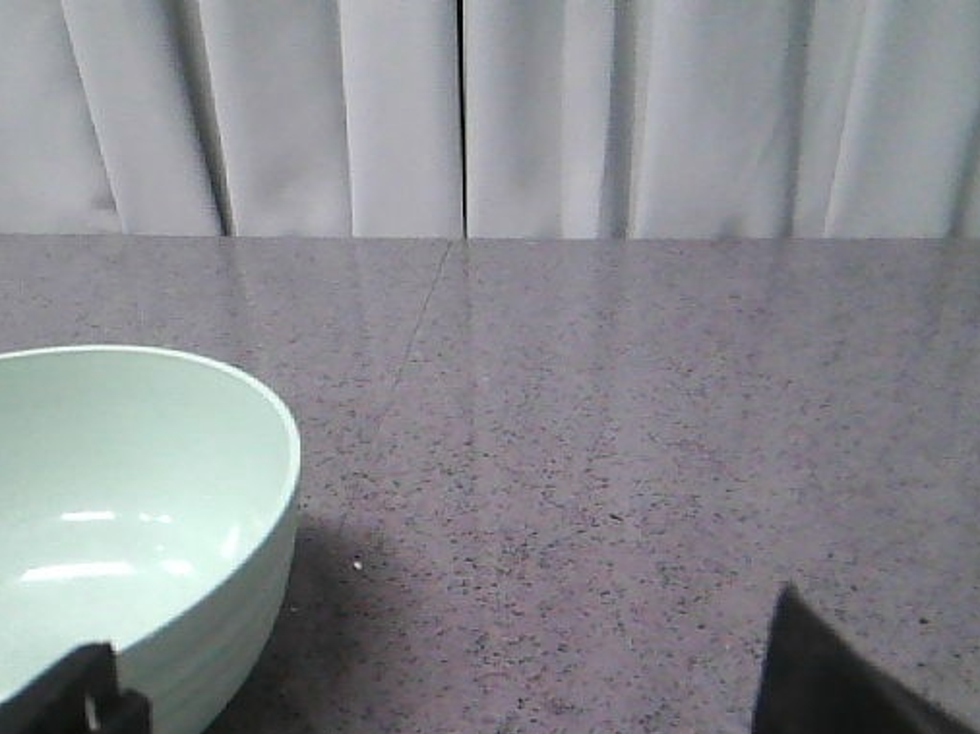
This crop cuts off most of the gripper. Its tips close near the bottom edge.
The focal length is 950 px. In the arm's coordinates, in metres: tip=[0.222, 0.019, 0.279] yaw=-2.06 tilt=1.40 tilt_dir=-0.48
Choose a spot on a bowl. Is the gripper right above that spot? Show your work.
Bowl: at (28, 523)
Spot straight below the gripper: below the picture
Offset right in the picture ≈ -0.175 m
Offset up in the picture ≈ 0.235 m
Picture right, in the arm's axes = (cos(yaw), sin(yaw)) = (cos(-2.06), sin(-2.06)) = (-0.470, -0.883)
Picture up, in the arm's axes = (-sin(yaw), cos(yaw)) = (0.883, -0.470)
Move = offset right × picture right + offset up × picture up = -0.175 × (-0.470, -0.883) + 0.235 × (0.883, -0.470) = (0.290, 0.044) m
Goal = tip + move = (0.222, 0.019) + (0.290, 0.044) = (0.512, 0.063) m
Distance to move = √(0.290² + 0.044²) = 0.293 m
Lined up (within 0.02 m)? 0.293 ≥ 0.02, so no
